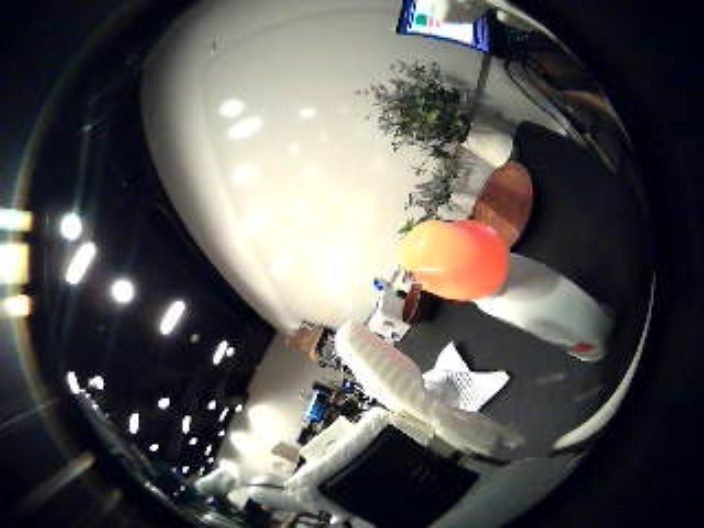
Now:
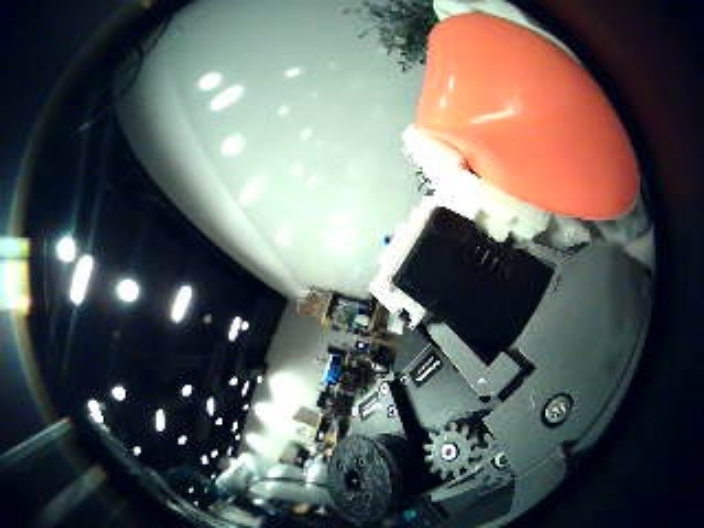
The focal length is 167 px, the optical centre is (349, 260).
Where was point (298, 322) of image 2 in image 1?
[284, 355]
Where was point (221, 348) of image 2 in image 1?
[203, 370]
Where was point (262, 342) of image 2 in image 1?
[246, 371]
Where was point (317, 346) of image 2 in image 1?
[303, 382]
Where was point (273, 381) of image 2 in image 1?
[253, 412]
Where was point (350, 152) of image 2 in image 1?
[349, 205]
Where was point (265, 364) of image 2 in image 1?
[246, 393]
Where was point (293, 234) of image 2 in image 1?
[292, 268]
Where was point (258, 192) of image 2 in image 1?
[265, 226]
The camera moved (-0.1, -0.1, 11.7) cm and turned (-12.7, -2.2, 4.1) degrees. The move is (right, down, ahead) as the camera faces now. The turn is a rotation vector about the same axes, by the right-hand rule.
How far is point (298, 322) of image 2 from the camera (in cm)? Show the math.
Match in image 1: (284, 355)
Lens distortion: too large to triangulate
Depth by eye ~ 621.0 cm
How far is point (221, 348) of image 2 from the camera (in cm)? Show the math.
Match in image 1: (203, 370)
Lens distortion: too large to triangulate
Depth by eye ~ 328.1 cm
